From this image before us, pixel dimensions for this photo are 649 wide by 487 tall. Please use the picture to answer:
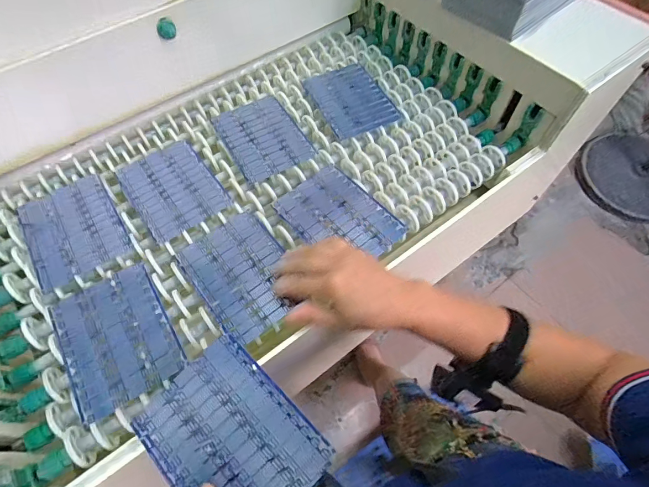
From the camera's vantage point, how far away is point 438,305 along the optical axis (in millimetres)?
374

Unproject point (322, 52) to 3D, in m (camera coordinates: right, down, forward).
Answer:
(-0.003, -0.335, 0.654)

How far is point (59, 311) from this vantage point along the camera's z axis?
0.410 metres

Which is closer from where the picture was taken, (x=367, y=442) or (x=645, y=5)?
(x=367, y=442)

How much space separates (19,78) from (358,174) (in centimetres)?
44.2

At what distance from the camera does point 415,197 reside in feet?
1.637

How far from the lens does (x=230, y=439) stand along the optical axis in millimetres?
315

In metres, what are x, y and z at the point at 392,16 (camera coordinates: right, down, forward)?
(0.114, -0.379, 0.623)

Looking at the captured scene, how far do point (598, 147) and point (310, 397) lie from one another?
159.1 centimetres

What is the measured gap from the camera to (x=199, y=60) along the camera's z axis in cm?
57.8

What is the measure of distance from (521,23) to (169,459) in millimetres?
621

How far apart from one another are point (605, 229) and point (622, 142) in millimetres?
363

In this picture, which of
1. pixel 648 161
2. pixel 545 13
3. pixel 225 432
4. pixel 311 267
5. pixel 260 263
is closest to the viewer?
pixel 225 432

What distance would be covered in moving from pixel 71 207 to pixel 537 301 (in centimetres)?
148.3

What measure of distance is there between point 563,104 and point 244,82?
0.468m

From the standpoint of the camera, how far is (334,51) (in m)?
0.653

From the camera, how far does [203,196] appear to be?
0.486 meters

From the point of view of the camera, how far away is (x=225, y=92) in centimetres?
60.3

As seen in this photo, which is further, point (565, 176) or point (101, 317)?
point (565, 176)

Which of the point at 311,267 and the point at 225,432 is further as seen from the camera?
the point at 311,267

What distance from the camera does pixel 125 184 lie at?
1.641 feet

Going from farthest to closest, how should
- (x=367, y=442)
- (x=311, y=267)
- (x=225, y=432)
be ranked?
(x=367, y=442) → (x=311, y=267) → (x=225, y=432)

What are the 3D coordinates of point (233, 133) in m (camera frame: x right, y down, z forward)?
(-0.132, -0.159, 0.539)
